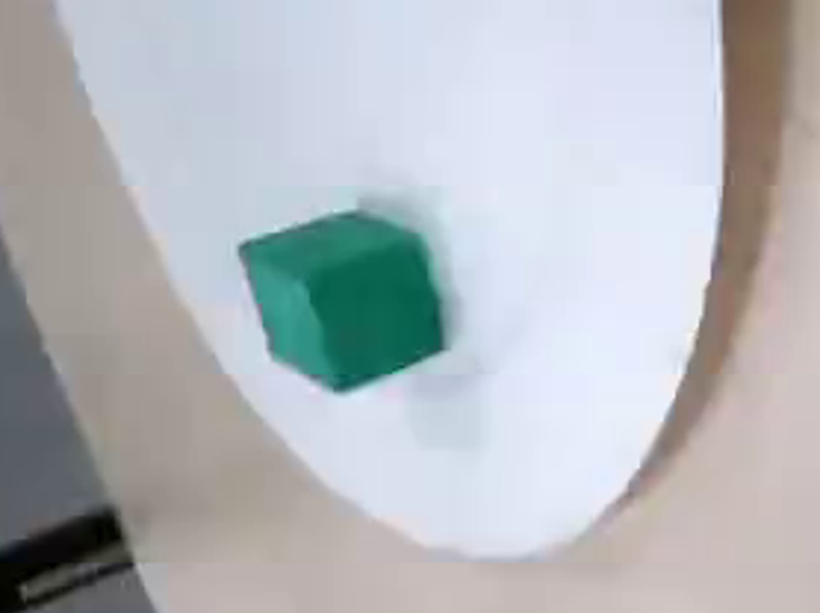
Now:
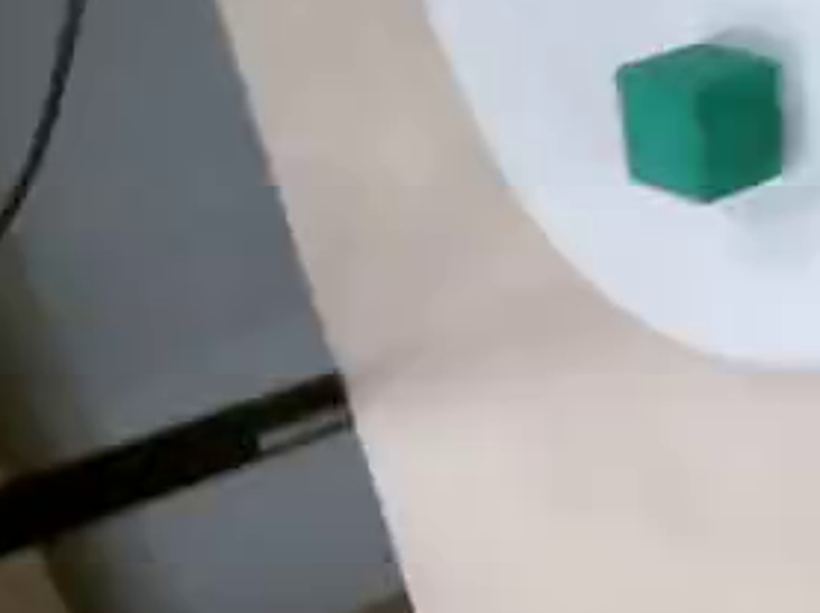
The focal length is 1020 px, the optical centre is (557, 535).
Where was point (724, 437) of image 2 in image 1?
[452, 610]
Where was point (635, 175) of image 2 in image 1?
[277, 358]
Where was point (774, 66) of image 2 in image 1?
[414, 241]
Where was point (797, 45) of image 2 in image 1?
[433, 220]
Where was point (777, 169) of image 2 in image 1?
[435, 348]
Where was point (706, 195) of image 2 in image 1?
[340, 384]
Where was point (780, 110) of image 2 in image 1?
[429, 286]
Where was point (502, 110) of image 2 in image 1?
[193, 266]
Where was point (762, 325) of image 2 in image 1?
[446, 508]
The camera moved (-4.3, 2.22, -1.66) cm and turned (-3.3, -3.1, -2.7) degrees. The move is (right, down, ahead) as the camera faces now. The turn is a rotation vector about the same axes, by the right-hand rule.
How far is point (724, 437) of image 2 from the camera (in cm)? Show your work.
In image 1: (452, 610)
Lens distortion: small
Corrected for the turn = (452, 610) rotated by (3.3, 3.1, 2.7) degrees = (506, 547)
Disparity in x = 506 - 724 = -218 px
Pixels from centre = 506 - 557 = -51 px
Depth = (focal length * move right - pixels from centre * move ahead) / disparity = (1020 * (-4.3) - (-51) * (-1.66)) / (-218) = (-4386 - 84.66) / (-218) = -4470.66 / (-218) = 20.5 cm
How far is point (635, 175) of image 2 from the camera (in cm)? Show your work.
In image 1: (277, 358)
Lens distortion: small
Corrected for the turn = (277, 358) rotated by (3.3, 3.1, 2.7) degrees = (343, 288)
Disparity in x = 343 - 635 = -292 px
Pixels from centre = 343 - 557 = -214 px
Depth = (focal length * move right - pixels from centre * move ahead) / disparity = (1020 * (-4.3) - (-214) * (-1.66)) / (-292) = (-4386 - 355.24) / (-292) = -4741.24 / (-292) = 16.2 cm
